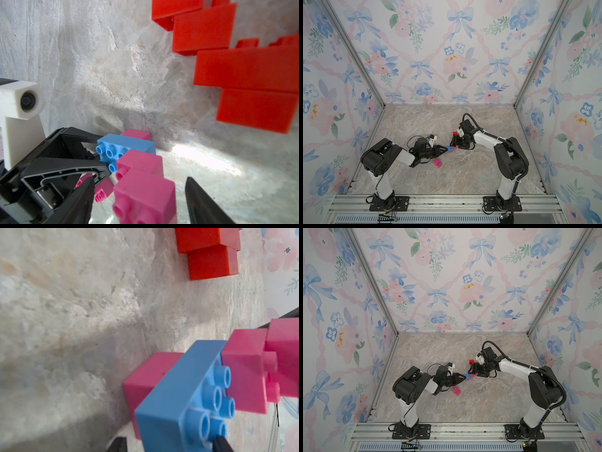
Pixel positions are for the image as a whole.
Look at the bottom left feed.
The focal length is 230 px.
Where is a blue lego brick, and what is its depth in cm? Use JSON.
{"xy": [176, 425], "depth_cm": 7.5}
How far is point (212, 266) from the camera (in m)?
0.172
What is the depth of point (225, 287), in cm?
26.4
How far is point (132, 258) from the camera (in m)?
0.120
